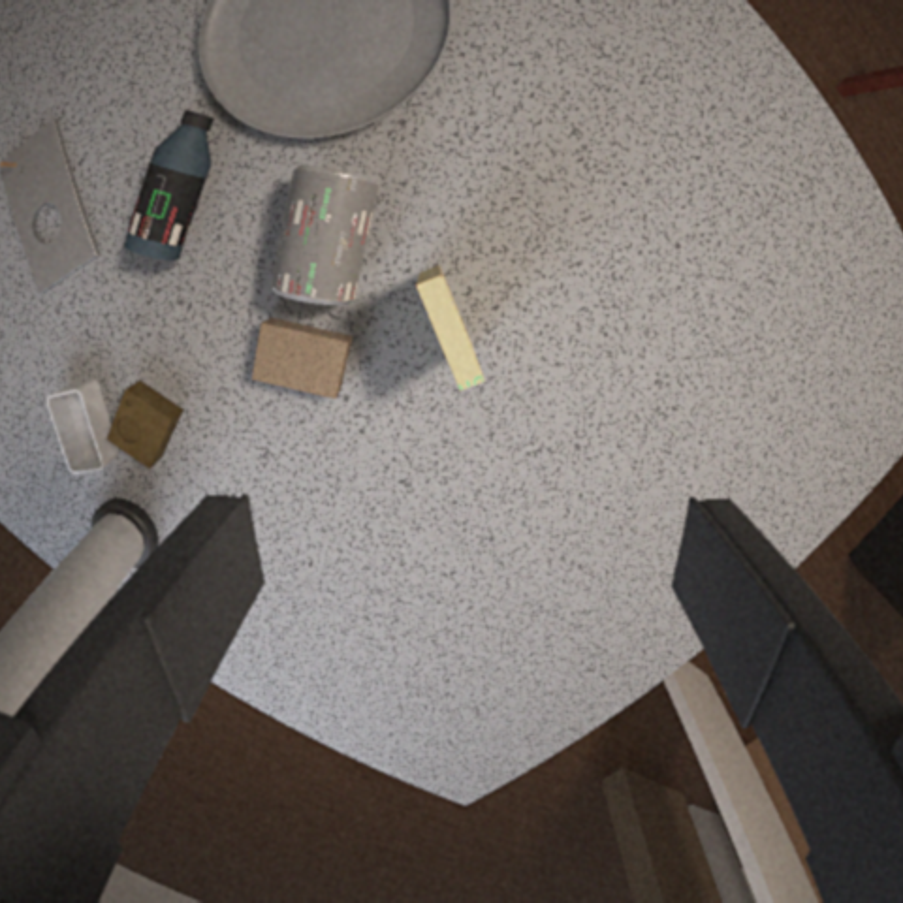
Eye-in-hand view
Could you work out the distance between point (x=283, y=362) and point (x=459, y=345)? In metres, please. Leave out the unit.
0.182
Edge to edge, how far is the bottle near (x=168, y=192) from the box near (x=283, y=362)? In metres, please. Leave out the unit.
0.103
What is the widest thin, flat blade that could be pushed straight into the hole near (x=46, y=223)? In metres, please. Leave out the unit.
0.044
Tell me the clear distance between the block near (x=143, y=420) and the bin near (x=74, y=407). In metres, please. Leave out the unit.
0.012
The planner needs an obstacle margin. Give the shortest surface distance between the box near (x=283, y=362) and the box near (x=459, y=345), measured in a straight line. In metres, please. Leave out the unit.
0.081
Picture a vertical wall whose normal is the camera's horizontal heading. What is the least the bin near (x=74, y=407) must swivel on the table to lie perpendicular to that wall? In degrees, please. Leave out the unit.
1
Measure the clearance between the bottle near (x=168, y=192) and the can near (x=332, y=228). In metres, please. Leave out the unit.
0.084
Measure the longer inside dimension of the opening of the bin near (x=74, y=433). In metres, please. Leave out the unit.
0.087
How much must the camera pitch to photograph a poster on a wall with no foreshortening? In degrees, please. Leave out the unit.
67
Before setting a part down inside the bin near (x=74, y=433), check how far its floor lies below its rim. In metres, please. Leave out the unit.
0.033
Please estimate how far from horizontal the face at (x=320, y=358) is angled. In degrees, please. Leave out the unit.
0
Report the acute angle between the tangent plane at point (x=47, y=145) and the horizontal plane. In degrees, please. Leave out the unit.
1
